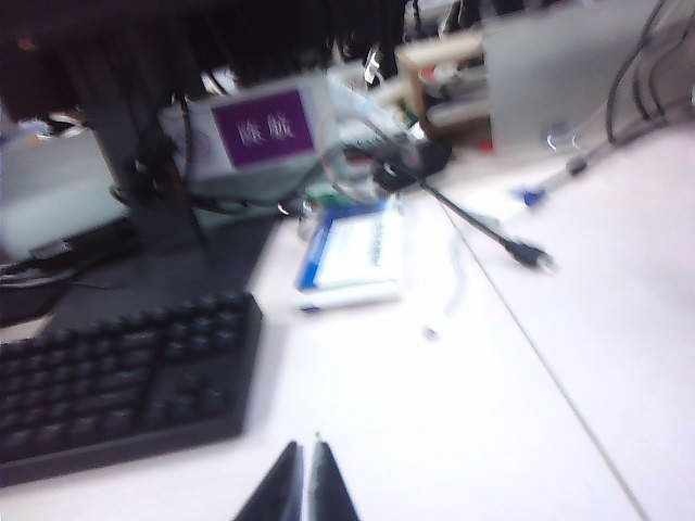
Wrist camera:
Taking the point at column 432, row 502 as the reference, the point at column 610, row 169 is farther away by 0.31 m.
Checking the point at column 597, row 270 against the point at column 669, row 38, the farther from the camera turns out to be the point at column 669, row 38.
The depth at the point at column 484, row 493 is 0.26 m.
Of the point at column 464, row 380 and the point at column 649, row 160, the shallower in depth is the point at column 464, row 380.
